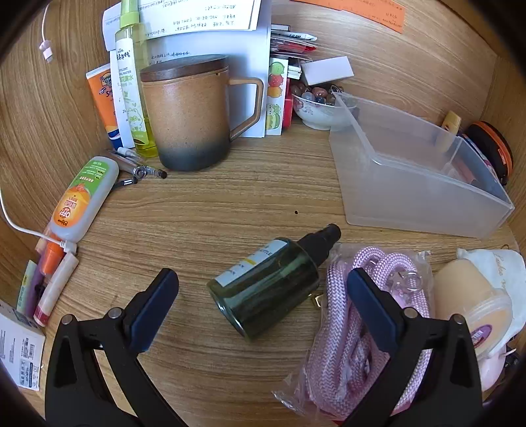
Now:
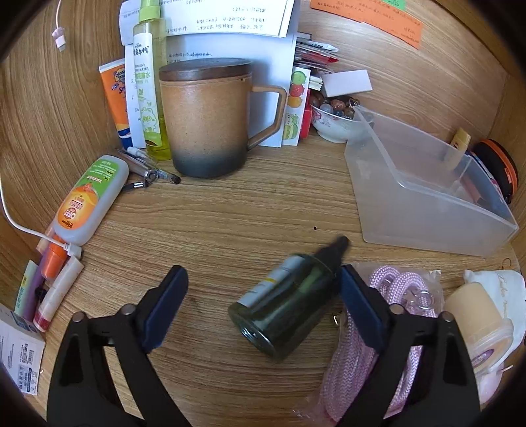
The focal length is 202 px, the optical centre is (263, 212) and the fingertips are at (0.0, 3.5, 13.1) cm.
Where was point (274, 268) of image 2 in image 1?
[254, 252]
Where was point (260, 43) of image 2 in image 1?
[234, 38]
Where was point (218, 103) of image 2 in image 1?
[196, 98]
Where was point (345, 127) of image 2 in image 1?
[327, 114]
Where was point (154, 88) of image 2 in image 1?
[138, 90]
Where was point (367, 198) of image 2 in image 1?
[351, 181]
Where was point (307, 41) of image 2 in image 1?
[285, 32]
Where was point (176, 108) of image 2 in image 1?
[157, 106]
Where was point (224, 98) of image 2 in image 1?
[201, 93]
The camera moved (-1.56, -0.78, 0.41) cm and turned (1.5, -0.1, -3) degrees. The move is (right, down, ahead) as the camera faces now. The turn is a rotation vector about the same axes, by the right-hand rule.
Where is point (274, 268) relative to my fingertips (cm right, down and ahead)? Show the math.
In image 1: (254, 252)
Lens distortion: small
Without the rotation = (254, 252) rotated by (-1.5, 0.1, 3) degrees = (252, 257)
Shift in x = 252 - 274 = -22 px
Pixels from centre = 252 - 263 = -11 px
Depth = (focal length * move right - pixels from centre * move ahead) / shift = (202 * (-1.56) - (-11) * 0.41) / (-22) = (-315.12 - (-4.51)) / (-22) = -310.61 / (-22) = 14.1 cm
Right of the camera = (x - centre x) * depth / focal length = (274 - 263) * 14.1 / 202 = 0.8 cm
Down from the camera = (y - centre y) * depth / focal length = (268 - 212) * 14.1 / 202 = 3.9 cm
From the fingertips = (right, down, depth) - fingertips = (0.8, 3.9, 14.1) - (0.0, 3.5, 13.1) = (0.8, 0.4, 1.0) cm
If I closed now, would that point be between the fingertips? maybe
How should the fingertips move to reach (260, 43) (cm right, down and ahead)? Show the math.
In image 1: (234, 38)
Lens distortion: too large to triangulate
Estimated depth: about 15.4 cm
Right of the camera: about -0.3 cm
Down from the camera: about -17.5 cm
From the fingertips = (right, down, depth) - fingertips = (-0.3, -17.5, 15.4) - (0.0, 3.5, 13.1) = (-0.3, -21.0, 2.3) cm
If I closed now, would that point be between the fingertips? no
